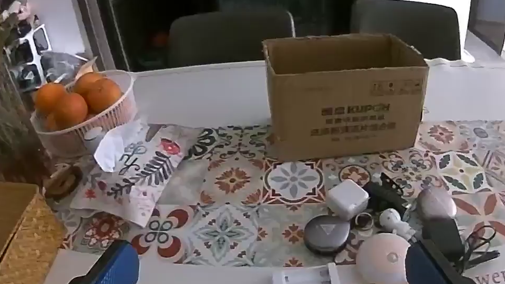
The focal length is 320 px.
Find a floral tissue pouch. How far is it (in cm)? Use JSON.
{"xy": [127, 193], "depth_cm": 40.9}
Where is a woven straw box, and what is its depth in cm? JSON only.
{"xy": [8, 264], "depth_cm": 28.5}
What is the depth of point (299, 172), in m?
0.495
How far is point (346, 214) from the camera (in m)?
0.402
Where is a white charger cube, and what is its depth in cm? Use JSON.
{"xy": [347, 198], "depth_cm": 41.0}
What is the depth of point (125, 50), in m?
2.023
